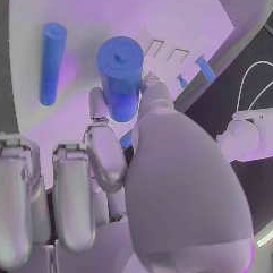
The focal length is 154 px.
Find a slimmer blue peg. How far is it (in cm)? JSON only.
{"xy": [52, 61], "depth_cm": 7.8}
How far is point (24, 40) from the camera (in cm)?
7.0
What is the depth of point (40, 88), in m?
0.092
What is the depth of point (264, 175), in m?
0.787
